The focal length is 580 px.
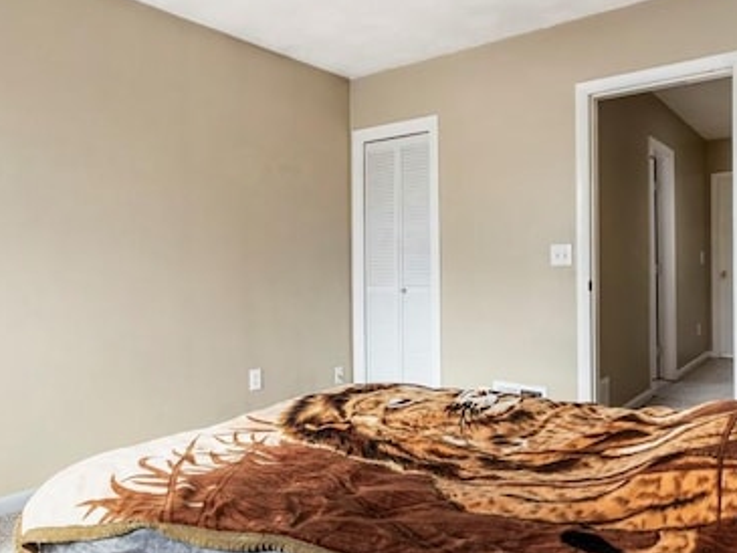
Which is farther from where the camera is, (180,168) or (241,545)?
(180,168)

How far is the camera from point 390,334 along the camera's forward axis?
13.5 ft

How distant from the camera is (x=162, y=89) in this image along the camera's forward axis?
3.20 m

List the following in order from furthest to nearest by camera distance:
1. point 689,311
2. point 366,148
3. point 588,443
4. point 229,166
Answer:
point 689,311
point 366,148
point 229,166
point 588,443

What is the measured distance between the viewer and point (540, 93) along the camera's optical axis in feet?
11.0

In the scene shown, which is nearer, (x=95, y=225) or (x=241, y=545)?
(x=241, y=545)

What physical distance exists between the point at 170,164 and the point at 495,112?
6.30 ft

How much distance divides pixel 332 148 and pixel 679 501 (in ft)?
11.6

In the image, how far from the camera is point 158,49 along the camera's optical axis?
3.19 metres

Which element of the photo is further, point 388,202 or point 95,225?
point 388,202

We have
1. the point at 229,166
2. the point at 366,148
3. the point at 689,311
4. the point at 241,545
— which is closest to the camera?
the point at 241,545

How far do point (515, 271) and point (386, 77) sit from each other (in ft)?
5.49

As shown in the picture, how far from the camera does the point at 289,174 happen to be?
3.88 meters

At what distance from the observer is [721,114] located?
502 cm

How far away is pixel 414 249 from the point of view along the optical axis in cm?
399

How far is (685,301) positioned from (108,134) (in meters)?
5.09

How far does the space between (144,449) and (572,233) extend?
2514 mm

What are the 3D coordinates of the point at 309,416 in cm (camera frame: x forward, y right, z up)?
(174, -17, -42)

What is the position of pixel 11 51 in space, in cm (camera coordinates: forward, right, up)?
(265, -154, 97)

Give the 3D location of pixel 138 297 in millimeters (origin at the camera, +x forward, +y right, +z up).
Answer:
(3086, -1170, -112)

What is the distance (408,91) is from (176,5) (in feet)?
5.02

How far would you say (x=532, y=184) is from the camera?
3418 mm

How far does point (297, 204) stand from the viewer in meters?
3.93
